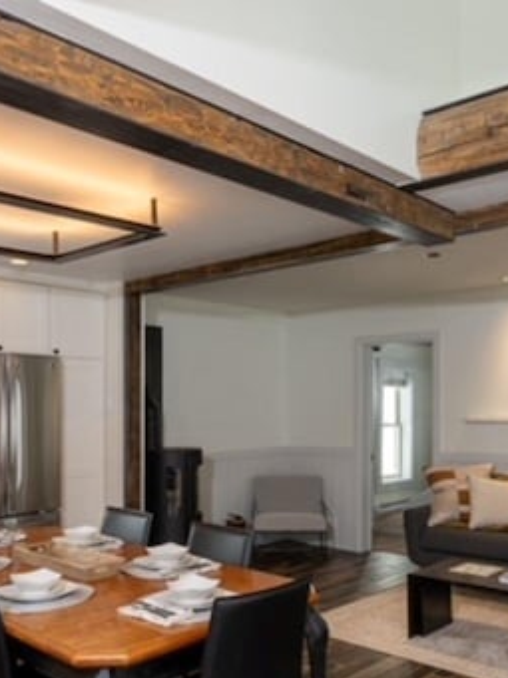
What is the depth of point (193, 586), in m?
2.35
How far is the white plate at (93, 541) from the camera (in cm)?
324.9
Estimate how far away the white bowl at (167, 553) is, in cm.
293.0
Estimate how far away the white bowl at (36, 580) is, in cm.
240.2
